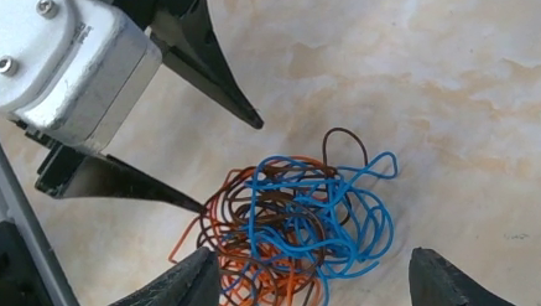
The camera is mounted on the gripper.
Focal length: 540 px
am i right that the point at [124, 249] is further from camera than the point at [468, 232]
yes
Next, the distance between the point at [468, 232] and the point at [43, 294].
about 0.328 metres
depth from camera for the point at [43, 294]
about 0.427 metres
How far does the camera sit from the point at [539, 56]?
about 0.275 metres
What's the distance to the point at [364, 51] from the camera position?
about 0.347 metres
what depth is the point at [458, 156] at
about 0.279 metres
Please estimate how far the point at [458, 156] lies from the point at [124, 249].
about 0.252 metres
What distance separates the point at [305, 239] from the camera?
about 0.265 metres
